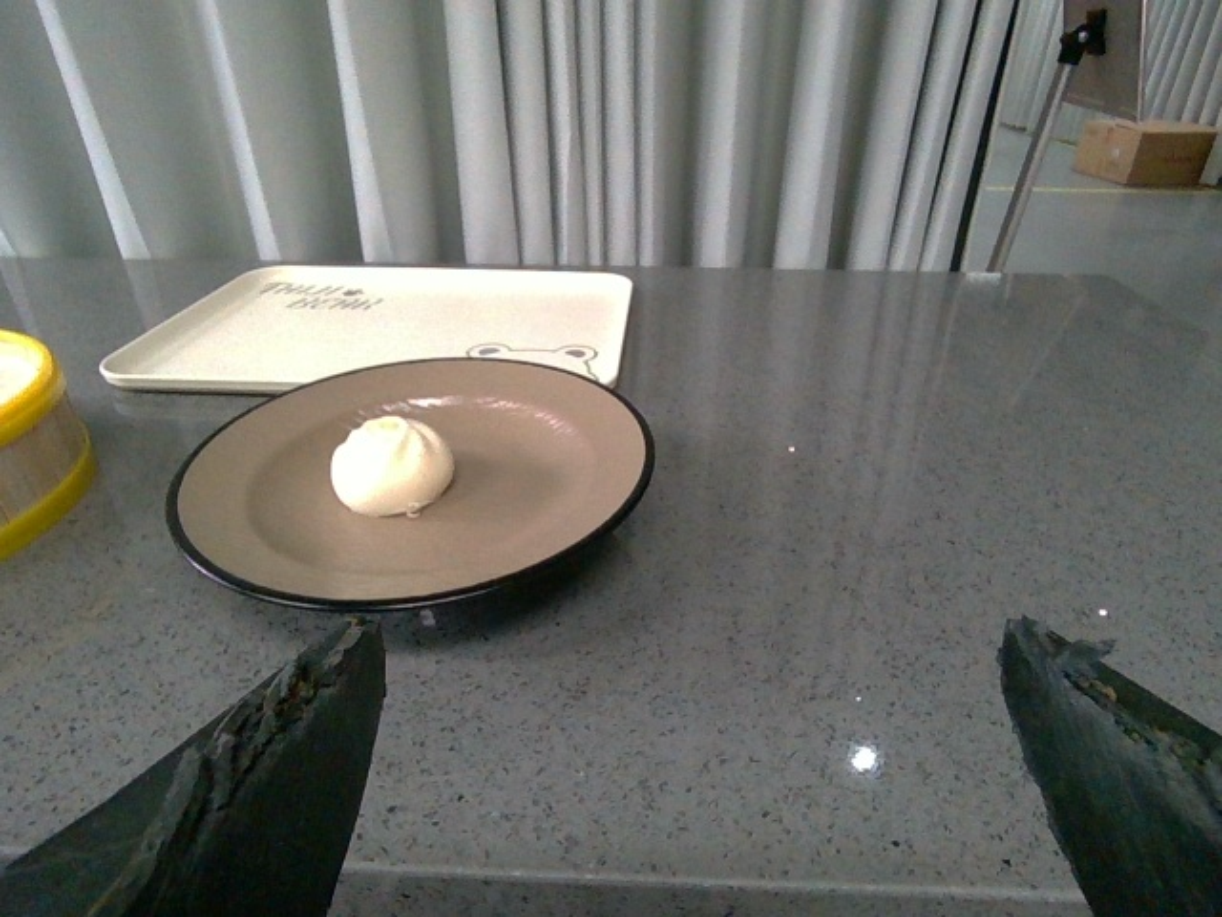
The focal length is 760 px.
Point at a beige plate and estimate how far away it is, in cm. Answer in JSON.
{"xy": [554, 453], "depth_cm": 40.6}
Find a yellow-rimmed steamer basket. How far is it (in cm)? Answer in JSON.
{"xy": [48, 467], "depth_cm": 39.4}
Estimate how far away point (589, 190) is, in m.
0.763
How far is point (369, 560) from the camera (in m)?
0.330
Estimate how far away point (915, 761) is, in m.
0.268
